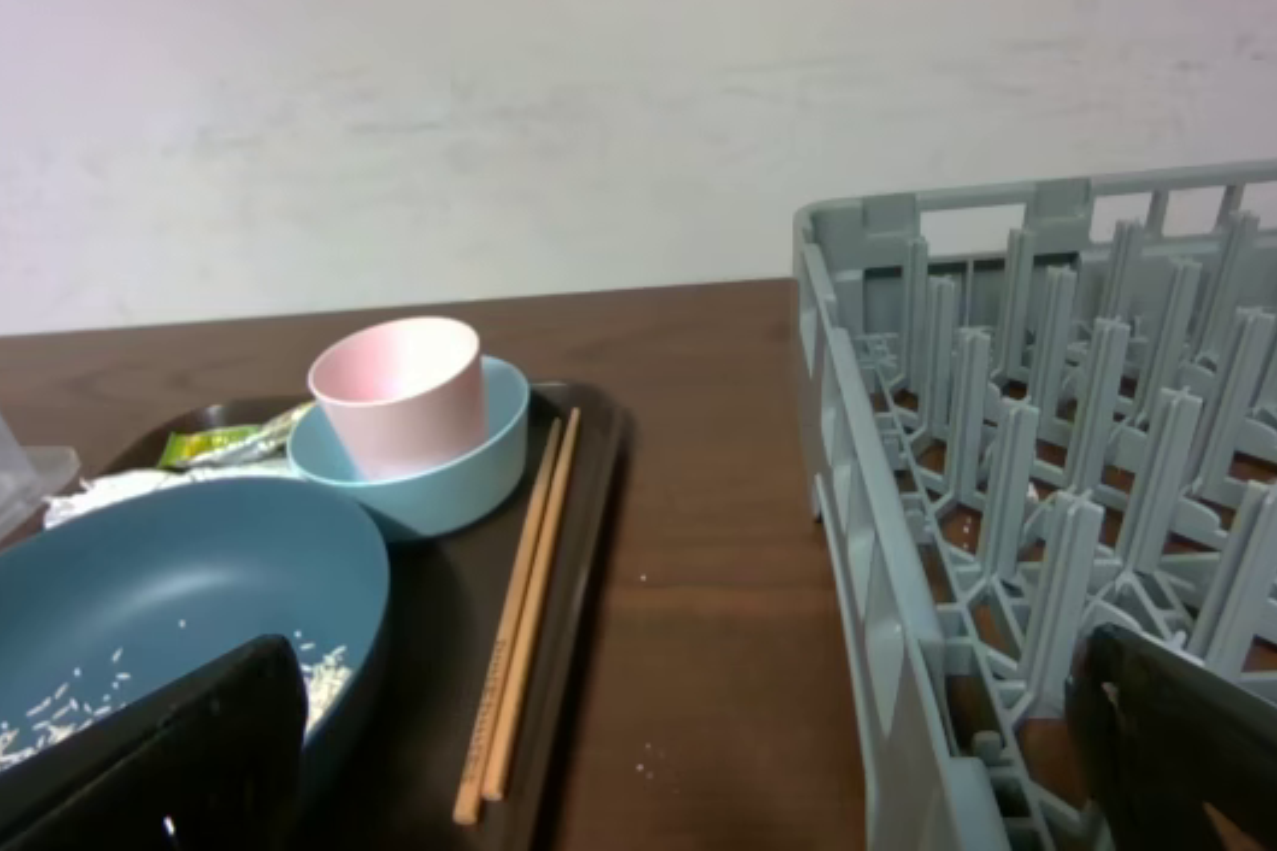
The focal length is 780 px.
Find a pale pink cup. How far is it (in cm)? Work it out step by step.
Position in the image: (422, 408)
Edges: (331, 421), (479, 371)
Size in the image = √((479 - 331)² + (421 - 371)²) = 156 px
Real size ≈ 6.6 cm
Distance from the camera = focal length · real size / size in the image = 780 · 6.6 / 156 = 33.0 cm
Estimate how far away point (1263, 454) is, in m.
0.36
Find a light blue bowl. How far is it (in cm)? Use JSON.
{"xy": [422, 505], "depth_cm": 36.1}
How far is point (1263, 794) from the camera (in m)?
0.07
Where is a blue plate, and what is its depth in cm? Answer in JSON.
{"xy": [218, 562], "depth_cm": 35.1}
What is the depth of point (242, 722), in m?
0.08
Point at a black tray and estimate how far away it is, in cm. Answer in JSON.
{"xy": [384, 806], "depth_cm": 26.3}
